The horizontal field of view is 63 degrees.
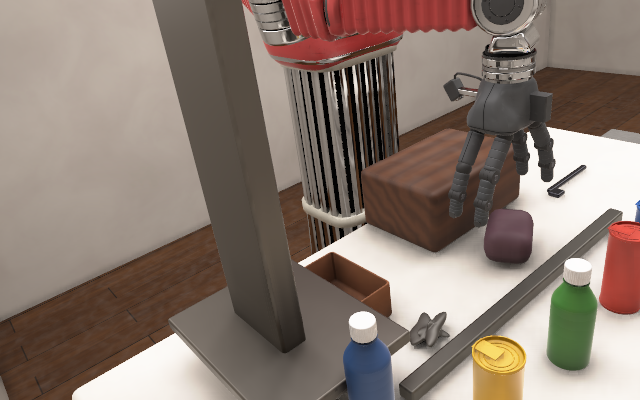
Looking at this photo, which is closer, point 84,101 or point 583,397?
point 583,397

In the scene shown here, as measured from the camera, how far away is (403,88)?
11.606ft

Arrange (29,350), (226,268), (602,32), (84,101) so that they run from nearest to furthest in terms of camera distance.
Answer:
(226,268)
(29,350)
(84,101)
(602,32)

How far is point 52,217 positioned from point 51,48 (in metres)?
0.730

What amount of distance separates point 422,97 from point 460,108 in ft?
1.489

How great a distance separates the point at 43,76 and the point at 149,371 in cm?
192.1

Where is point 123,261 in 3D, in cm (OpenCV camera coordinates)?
(-98.1, 30.7, 258.8)

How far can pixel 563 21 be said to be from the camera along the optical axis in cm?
439.2

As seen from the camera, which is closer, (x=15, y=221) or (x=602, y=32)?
(x=15, y=221)

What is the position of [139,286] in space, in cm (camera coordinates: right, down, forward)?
(-83.5, 40.0, 239.7)

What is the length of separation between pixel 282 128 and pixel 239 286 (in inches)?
98.20

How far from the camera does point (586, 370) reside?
0.533m

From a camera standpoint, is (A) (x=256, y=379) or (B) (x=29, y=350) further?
(B) (x=29, y=350)

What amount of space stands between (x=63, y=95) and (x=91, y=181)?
40.2cm

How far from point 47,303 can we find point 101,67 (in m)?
1.099

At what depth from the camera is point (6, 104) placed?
81.84 inches

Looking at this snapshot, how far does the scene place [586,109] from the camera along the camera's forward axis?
361.5 cm

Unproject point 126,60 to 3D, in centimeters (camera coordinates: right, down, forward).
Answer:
(-86.9, -62.6, 232.7)

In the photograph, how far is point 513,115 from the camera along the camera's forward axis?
58.5 cm

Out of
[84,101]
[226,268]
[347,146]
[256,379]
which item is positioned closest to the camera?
[256,379]

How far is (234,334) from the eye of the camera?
556mm

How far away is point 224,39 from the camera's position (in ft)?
1.257

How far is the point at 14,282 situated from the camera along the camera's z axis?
2.287 metres
